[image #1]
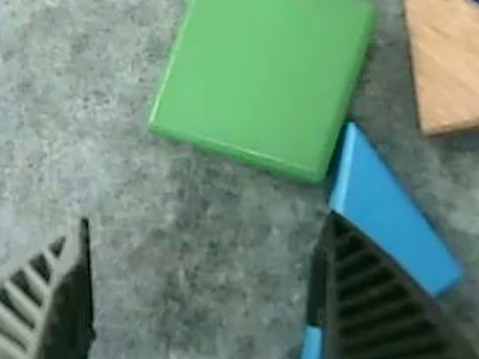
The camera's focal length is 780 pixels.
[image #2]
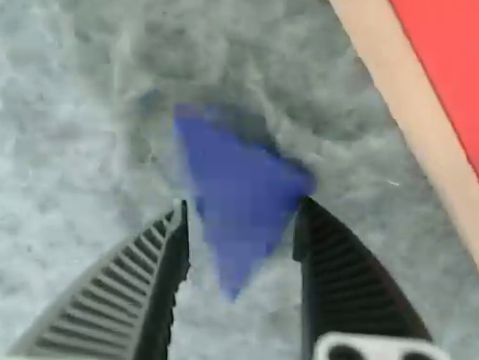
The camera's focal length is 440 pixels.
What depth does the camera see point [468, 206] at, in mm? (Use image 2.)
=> Maybe 118mm.
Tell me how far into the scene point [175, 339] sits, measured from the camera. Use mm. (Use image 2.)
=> Around 143mm.
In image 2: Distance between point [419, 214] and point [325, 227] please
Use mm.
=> Roughly 31mm in a straight line.
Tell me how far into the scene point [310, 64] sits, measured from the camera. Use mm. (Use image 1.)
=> That's 136mm.
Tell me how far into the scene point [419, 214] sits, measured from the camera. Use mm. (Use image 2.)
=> Estimated at 123mm.
